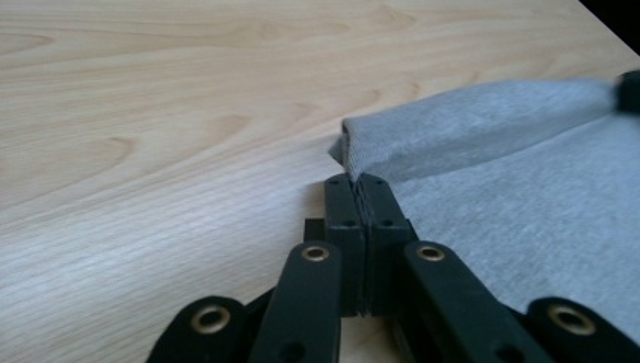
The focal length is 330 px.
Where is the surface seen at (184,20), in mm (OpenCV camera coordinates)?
(-74, -88, 177)

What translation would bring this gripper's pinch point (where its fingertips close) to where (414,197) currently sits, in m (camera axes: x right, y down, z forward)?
(0.033, 0.000, 0.036)

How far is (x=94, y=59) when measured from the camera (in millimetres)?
148

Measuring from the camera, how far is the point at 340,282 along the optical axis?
6.5cm

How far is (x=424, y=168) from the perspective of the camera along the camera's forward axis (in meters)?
0.16

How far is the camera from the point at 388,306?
0.08m

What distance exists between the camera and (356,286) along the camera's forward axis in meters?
0.08

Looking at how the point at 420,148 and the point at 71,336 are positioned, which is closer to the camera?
the point at 71,336

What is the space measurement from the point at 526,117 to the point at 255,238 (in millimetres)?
151

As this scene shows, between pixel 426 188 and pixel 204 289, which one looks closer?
pixel 204 289

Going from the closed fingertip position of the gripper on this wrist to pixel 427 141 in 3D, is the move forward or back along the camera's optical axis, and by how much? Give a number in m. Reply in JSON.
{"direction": "forward", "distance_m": 0.030}

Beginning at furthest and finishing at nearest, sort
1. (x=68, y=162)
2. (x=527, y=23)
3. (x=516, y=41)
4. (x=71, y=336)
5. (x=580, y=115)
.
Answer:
(x=527, y=23) > (x=516, y=41) > (x=580, y=115) > (x=68, y=162) > (x=71, y=336)

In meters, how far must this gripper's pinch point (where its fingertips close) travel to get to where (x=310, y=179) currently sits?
0.04

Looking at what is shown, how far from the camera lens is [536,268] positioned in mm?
134

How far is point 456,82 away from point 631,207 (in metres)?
0.12

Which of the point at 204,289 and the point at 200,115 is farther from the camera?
the point at 200,115

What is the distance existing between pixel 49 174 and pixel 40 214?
1.6cm

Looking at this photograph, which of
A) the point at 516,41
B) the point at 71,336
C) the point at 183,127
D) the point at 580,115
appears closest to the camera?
the point at 71,336

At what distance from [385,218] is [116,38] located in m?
0.16

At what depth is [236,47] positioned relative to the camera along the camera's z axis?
17.9cm

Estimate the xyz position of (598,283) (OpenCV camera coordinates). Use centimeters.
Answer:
(11.5, 4.2, 13.5)

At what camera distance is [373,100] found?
0.19 meters

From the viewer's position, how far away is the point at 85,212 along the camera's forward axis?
0.381 ft

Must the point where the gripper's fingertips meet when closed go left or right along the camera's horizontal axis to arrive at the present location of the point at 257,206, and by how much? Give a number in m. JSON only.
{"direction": "left", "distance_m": 0.036}

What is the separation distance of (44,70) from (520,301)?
0.21m

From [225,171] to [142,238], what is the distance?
0.135ft

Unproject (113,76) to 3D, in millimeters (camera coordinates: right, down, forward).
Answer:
(-93, -48, 147)
